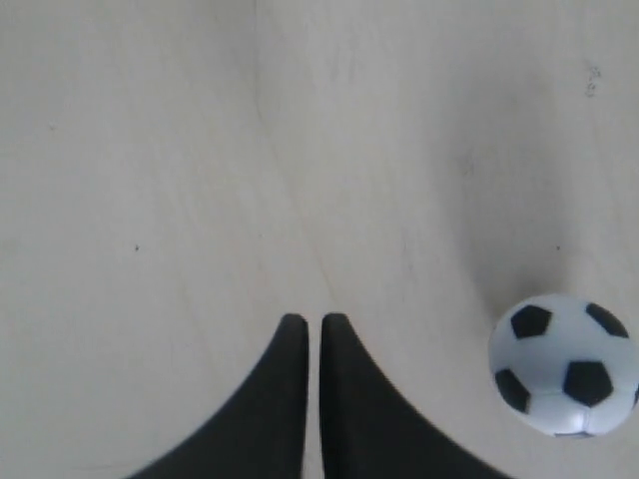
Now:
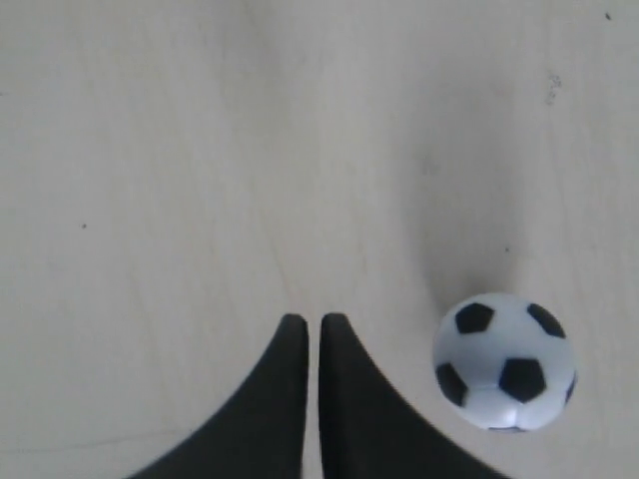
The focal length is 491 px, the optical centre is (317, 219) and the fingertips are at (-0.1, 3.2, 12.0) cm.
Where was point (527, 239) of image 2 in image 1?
[580, 236]
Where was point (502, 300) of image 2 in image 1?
[559, 301]
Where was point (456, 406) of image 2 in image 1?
[519, 413]
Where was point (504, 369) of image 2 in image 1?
[567, 373]
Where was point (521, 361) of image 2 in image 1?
[585, 364]
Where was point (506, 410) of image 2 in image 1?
[572, 415]
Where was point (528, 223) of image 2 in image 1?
[579, 219]
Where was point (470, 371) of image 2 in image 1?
[531, 376]
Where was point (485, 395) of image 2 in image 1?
[549, 400]
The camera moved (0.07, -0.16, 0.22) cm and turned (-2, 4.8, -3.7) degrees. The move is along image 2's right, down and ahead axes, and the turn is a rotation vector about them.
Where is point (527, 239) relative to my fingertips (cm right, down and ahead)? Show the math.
Match in image 1: (580, 236)
Lens distortion: small
Corrected for the turn = (580, 236) rotated by (2, -4.8, 3.7) degrees = (528, 233)
Shift in y = 233 - 239 = -6 px, too small to triangulate
Depth by eye: about 14.0 cm
Right of the camera = (x - centre x) * depth / focal length = (527 - 317) * 14.0 / 491 = 6.0 cm
Down from the camera = (y - centre y) * depth / focal length = (239 - 219) * 14.0 / 491 = 0.6 cm
From the fingertips = (right, down, depth) - fingertips = (6.0, 0.6, 14.0) - (-0.1, 3.2, 12.0) = (6.1, -2.6, 2.0) cm
If I closed now, would that point be between the fingertips? no
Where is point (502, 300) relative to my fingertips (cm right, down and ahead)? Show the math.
Match in image 1: (559, 301)
Lens distortion: small
Corrected for the turn = (559, 301) rotated by (2, -4.8, 3.7) degrees = (504, 294)
Shift in y = 294 - 300 = -6 px, too small to triangulate
Depth by eye: about 12.3 cm
Right of the camera = (x - centre x) * depth / focal length = (502 - 317) * 12.3 / 491 = 4.6 cm
Down from the camera = (y - centre y) * depth / focal length = (300 - 219) * 12.3 / 491 = 2.0 cm
From the fingertips = (right, down, depth) - fingertips = (4.6, 2.0, 12.3) - (-0.1, 3.2, 12.0) = (4.7, -1.2, 0.3) cm
If I closed now, would that point be between the fingertips? maybe
